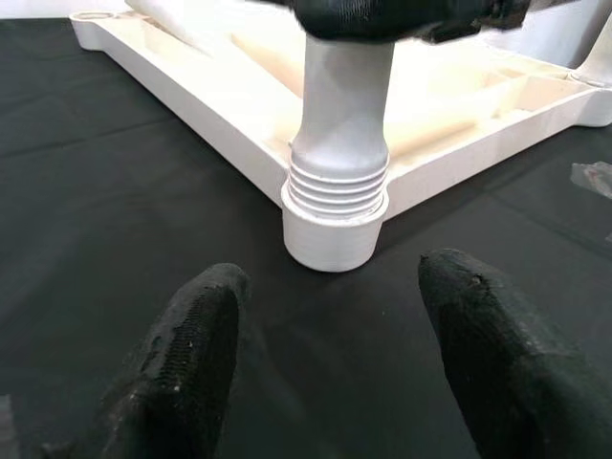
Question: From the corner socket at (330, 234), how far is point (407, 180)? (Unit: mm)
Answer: 71mm

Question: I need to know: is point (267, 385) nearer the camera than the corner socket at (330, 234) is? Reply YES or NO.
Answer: YES

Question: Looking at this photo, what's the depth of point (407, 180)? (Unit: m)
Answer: 0.223m

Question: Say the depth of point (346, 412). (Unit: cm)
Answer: 14.7cm

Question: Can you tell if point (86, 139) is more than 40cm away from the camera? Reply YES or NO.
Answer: NO

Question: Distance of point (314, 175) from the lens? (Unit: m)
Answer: 0.168m

